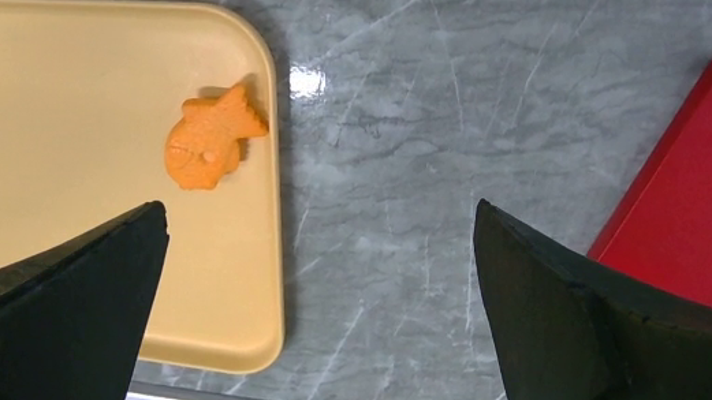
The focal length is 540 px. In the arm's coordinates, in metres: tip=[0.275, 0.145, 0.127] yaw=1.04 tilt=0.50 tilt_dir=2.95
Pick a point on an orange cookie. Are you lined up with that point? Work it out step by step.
Orange cookie: at (202, 149)
Spot straight below the gripper: (371, 93)
Error right in the image ≈ -0.079 m
Error up in the image ≈ -0.025 m
Image right, in the arm's axes = (cos(yaw), sin(yaw)) = (cos(1.04), sin(1.04)) = (0.506, 0.862)
Image up, in the arm's axes = (-sin(yaw), cos(yaw)) = (-0.862, 0.506)
Move = error right * image right + error up * image up = -0.079 * (0.506, 0.862) + (-0.025) * (-0.862, 0.506) = (-0.018, -0.081) m
Goal = tip + move = (0.275, 0.145) + (-0.018, -0.081) = (0.257, 0.064) m
Length of the move = sqrt((-0.018)^2 + (-0.081)^2) = 0.083 m
Lined up (within 0.02 m)? 0.083 >= 0.02, so no
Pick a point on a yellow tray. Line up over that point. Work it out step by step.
Yellow tray: at (34, 105)
Spot straight below the gripper: (371, 93)
Error right in the image ≈ -0.180 m
Error up in the image ≈ -0.014 m
Image right, in the arm's axes = (cos(yaw), sin(yaw)) = (cos(1.04), sin(1.04)) = (0.506, 0.862)
Image up, in the arm's axes = (-sin(yaw), cos(yaw)) = (-0.862, 0.506)
Move = error right * image right + error up * image up = -0.180 * (0.506, 0.862) + (-0.014) * (-0.862, 0.506) = (-0.079, -0.162) m
Goal = tip + move = (0.275, 0.145) + (-0.079, -0.162) = (0.196, -0.017) m
Length of the move = sqrt((-0.079)^2 + (-0.162)^2) = 0.180 m
Already lined up (within 0.02 m)? 0.180 >= 0.02, so no
